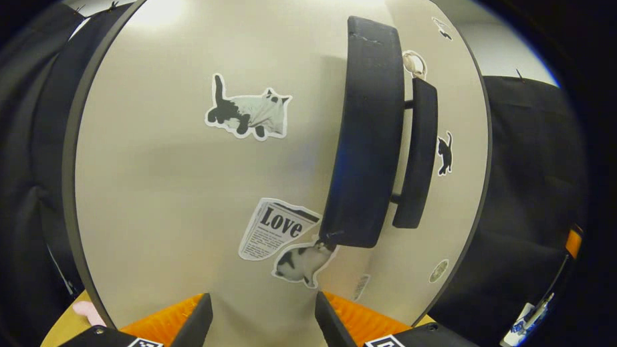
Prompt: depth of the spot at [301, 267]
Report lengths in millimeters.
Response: Roughly 154 millimeters.

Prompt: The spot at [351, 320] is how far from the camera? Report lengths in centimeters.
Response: Roughly 9.9 centimeters.

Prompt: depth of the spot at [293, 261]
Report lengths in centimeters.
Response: Roughly 15.0 centimeters.

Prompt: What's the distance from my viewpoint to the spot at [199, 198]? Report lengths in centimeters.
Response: Roughly 12.0 centimeters.

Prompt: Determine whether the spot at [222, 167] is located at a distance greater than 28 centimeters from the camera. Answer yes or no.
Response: No.

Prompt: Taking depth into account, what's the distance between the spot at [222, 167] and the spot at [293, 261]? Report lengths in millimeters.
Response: Roughly 95 millimeters.

